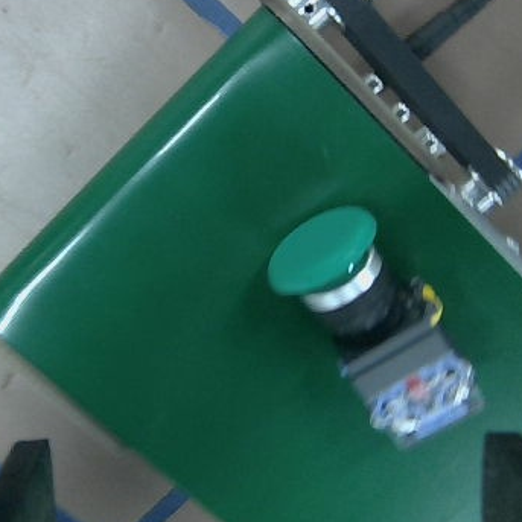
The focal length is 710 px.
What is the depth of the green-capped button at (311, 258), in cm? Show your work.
Real span ≈ 4.1 cm
Edges: (269, 279), (377, 226)
Span in the image = √((377 − 269)² + (279 − 226)²) = 120 px
Depth = focal length × real span ÷ span in the image = 710 × 4.1 ÷ 120 = 24.3 cm
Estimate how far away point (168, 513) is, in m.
0.36
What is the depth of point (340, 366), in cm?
25.3
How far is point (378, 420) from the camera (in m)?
0.25
